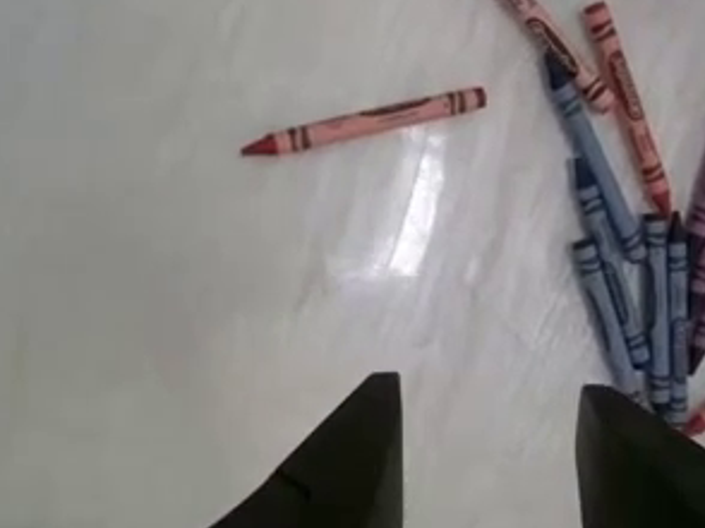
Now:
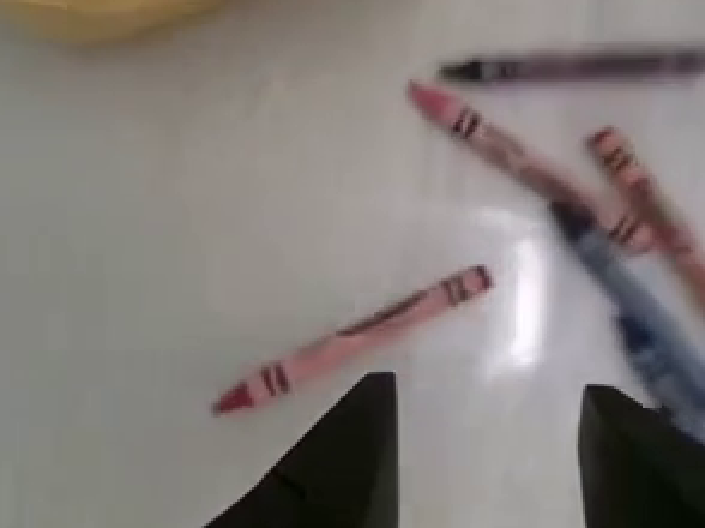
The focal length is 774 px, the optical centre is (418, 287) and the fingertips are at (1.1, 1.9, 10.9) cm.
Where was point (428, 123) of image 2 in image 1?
out of view
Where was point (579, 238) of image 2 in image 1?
[557, 88]
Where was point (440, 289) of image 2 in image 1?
[444, 98]
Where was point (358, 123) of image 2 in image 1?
out of view
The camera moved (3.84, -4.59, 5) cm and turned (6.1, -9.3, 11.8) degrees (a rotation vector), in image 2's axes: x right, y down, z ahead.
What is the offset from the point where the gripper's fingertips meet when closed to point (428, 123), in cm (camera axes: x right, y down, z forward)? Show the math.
Match in image 1: out of view, so can't triangulate
Estimated depth ≈ 25.0 cm
Right of the camera = (x − centre x) × depth ÷ focal length = (428 − 418) × 25.0 ÷ 774 = 0.3 cm
Down from the camera = (y − centre y) × depth ÷ focal length = (123 − 287) × 25.0 ÷ 774 = -5.3 cm
From the fingertips = (right, down, depth) − fingertips = (0.3, -5.3, 25.0) − (1.1, 1.9, 10.9) = (-0.8, -7.2, 14.1) cm
If I closed now, would that point be between the fingertips? no
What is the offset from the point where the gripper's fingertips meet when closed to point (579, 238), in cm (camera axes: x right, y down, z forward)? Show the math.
Match in image 1: (557, 88)
Lens distortion: small
Without the rotation = (557, 88) rotated by (-6.1, 9.3, -11.8) degrees = (649, 130)
Parallax in y = 130 − 238 = -108 px
Pixels from centre = 130 − 287 = -157 px
Depth = (focal length × move down − pixels from centre × move ahead) ÷ parallax = (774 × (-4.59) − (-157) × 5) ÷ (-108) = (-3552.66 − (-785)) ÷ (-108) = -2767.66 ÷ (-108) = 25.6 cm
Right of the camera = (x − centre x) × depth ÷ focal length = (579 − 418) × 25.6 ÷ 774 = 5.3 cm
Down from the camera = (y − centre y) × depth ÷ focal length = (238 − 287) × 25.6 ÷ 774 = -1.6 cm
From the fingertips = (right, down, depth) − fingertips = (5.3, -1.6, 25.6) − (1.1, 1.9, 10.9) = (4.2, -3.5, 14.7) cm
If I closed now, would that point be between the fingertips? no
